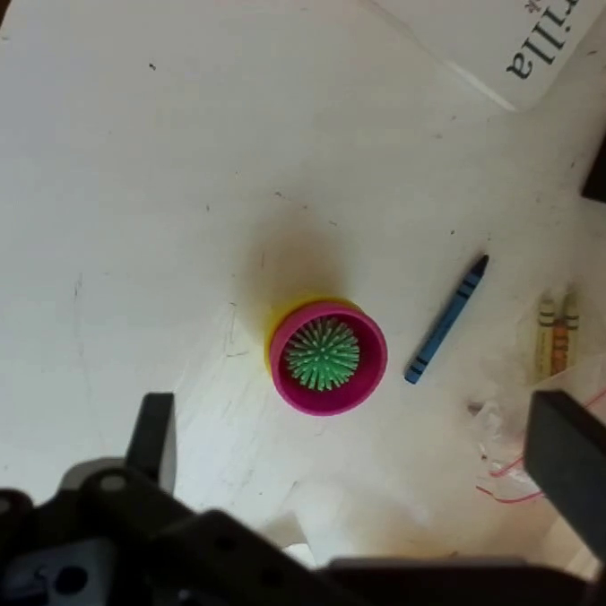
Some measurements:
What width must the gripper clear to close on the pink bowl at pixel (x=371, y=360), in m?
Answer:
0.06 m
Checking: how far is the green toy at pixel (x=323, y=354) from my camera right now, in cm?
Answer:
33 cm
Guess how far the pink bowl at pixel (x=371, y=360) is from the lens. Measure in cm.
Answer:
34 cm
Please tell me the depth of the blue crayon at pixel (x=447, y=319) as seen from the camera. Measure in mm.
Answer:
385 mm
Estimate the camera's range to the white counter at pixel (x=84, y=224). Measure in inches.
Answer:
13 in
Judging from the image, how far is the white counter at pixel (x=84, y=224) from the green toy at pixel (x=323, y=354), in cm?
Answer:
14 cm
